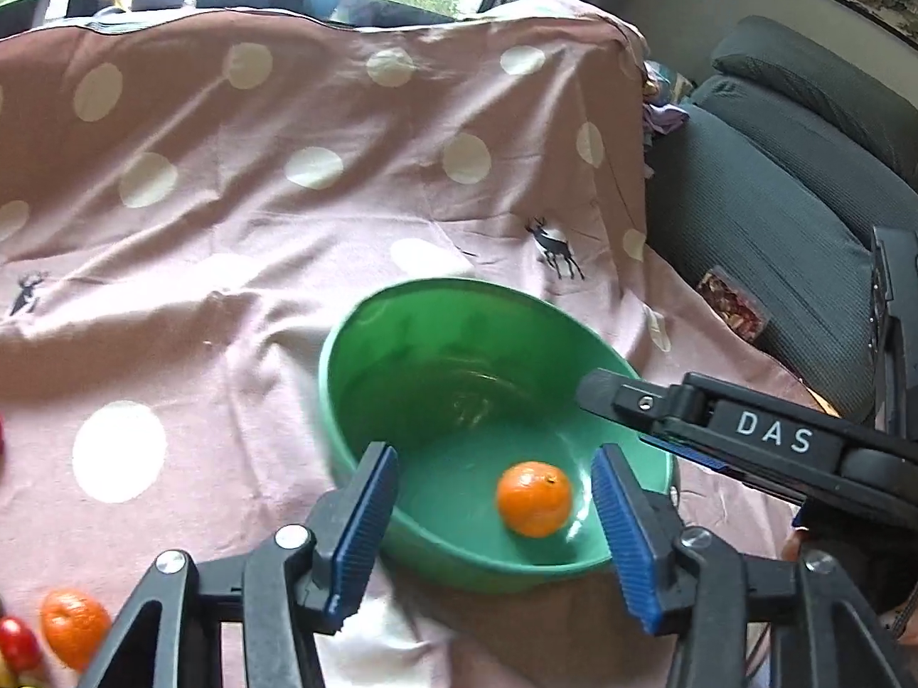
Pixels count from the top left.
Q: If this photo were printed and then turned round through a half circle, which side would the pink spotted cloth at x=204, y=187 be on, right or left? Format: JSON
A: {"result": "right"}
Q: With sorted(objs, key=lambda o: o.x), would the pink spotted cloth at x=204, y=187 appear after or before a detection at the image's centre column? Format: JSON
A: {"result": "before"}
